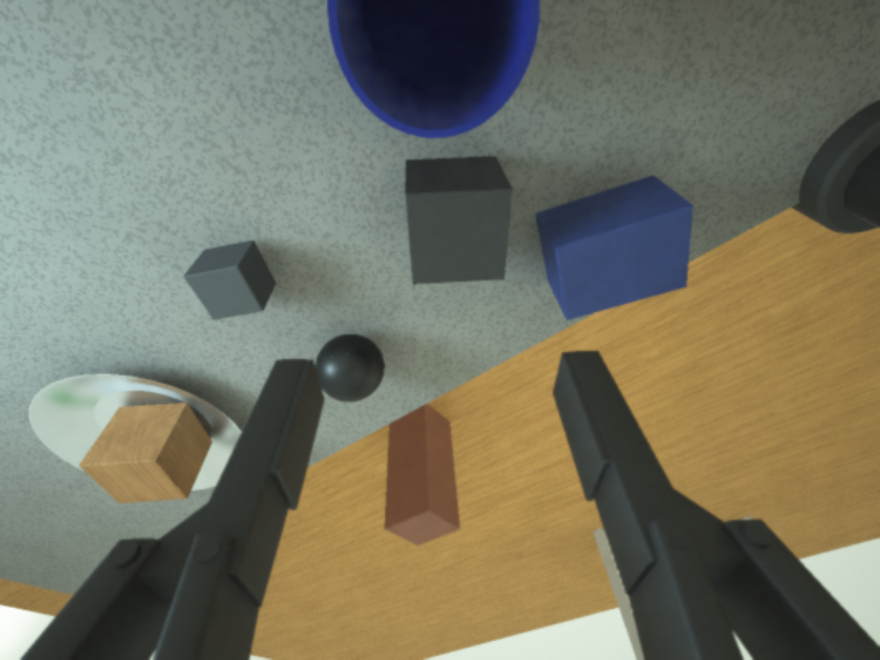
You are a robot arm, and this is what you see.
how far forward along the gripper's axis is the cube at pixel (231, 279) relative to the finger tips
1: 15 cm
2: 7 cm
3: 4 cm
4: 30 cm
1: 15 cm
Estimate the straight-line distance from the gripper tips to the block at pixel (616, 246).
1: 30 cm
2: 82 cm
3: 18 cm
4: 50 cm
3: 18 cm
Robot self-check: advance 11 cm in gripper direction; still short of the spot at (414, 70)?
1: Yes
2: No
1: Yes
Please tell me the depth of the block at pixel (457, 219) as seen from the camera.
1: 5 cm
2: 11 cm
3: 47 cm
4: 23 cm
4: 23 cm
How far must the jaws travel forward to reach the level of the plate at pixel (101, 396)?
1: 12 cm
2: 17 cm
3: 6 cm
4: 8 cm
2: 17 cm
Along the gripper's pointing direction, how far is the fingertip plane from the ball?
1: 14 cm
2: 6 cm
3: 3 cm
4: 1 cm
1: 14 cm
